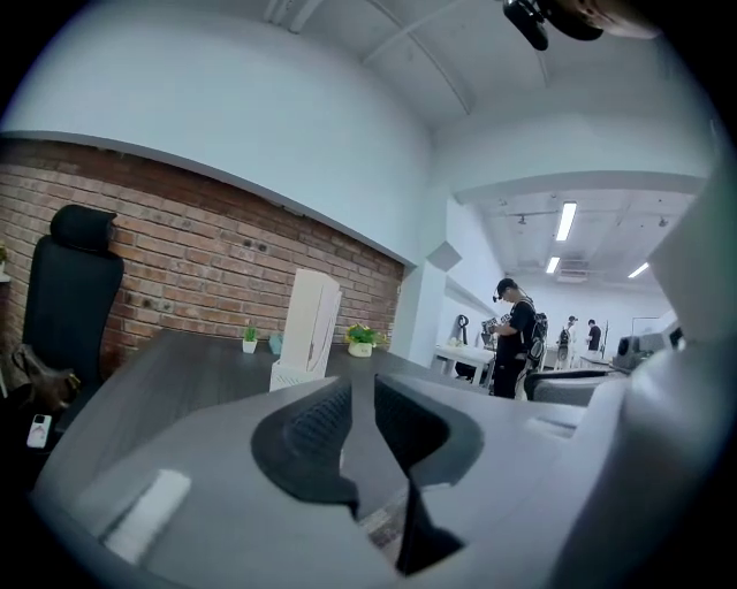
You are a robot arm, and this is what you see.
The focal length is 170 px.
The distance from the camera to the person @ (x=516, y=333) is 133 cm.
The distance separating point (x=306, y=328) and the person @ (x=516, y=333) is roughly 187 cm.
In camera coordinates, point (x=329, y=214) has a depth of 81 cm.
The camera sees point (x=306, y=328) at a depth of 32 cm.
